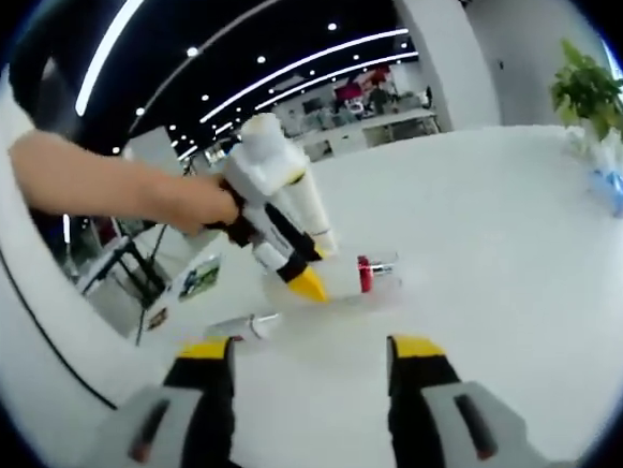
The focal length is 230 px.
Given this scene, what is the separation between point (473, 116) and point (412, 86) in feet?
12.236

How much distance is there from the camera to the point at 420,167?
564mm

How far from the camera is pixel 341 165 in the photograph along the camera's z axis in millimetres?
896

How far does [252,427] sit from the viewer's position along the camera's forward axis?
0.156 metres

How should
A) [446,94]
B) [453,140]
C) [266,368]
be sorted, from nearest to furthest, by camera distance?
[266,368], [453,140], [446,94]

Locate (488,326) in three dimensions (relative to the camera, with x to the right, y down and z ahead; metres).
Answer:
(0.171, 0.088, 0.153)

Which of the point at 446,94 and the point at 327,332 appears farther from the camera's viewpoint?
the point at 446,94

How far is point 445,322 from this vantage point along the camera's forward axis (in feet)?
0.605

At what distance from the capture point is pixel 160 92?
2.457m

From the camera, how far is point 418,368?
0.068 meters

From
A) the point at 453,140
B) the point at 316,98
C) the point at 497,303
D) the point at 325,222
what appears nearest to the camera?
the point at 497,303

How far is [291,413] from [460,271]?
24.7 cm

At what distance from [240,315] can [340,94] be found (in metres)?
5.062

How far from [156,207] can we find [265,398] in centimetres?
22.5

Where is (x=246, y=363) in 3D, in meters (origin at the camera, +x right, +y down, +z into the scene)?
(-0.081, 0.160, 0.237)

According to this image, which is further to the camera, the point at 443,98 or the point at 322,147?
the point at 322,147

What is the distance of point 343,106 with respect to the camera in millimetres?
4002

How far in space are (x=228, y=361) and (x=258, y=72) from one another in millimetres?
5322

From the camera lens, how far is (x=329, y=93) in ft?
16.166

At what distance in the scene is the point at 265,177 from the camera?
19.4 centimetres

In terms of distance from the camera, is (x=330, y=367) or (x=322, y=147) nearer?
(x=330, y=367)

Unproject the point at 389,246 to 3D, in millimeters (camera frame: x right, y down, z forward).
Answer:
(120, 19, 330)

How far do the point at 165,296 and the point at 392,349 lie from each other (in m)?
0.602
